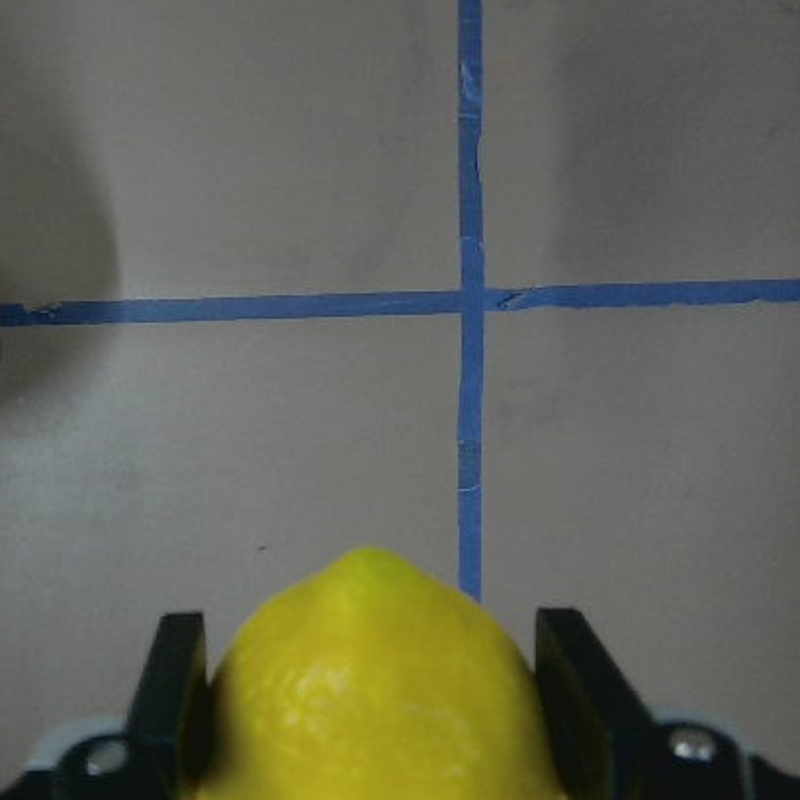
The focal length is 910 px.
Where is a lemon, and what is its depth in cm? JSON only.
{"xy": [368, 683], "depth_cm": 13.5}
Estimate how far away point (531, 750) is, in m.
0.135
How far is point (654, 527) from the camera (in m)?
0.406
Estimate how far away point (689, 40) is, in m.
0.365
